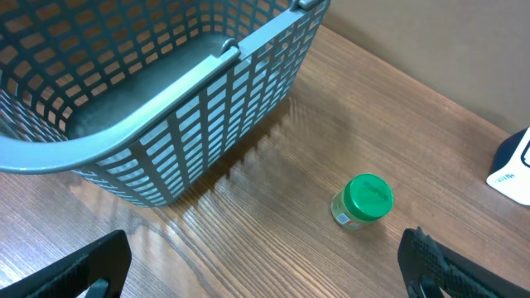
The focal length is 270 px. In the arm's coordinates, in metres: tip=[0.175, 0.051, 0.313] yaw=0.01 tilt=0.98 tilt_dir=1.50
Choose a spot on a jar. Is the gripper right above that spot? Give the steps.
Jar: at (363, 202)
Spot straight below the gripper: (234, 286)
Offset right in the picture ≈ 0.170 m
Offset up in the picture ≈ 0.104 m
Picture right, in the arm's axes = (cos(yaw), sin(yaw)) = (cos(0.01), sin(0.01)) = (1.000, 0.010)
Picture up, in the arm's axes = (-sin(yaw), cos(yaw)) = (-0.010, 1.000)
Move = offset right · picture right + offset up · picture up = 0.170 · (1.000, 0.010) + 0.104 · (-0.010, 1.000) = (0.169, 0.106) m
Target = tip + move = (0.175, 0.051) + (0.169, 0.106) = (0.344, 0.157) m
Length of the move = √(0.169² + 0.106²) = 0.199 m
Lined up (within 0.02 m)? 0.199 ≥ 0.02, so no
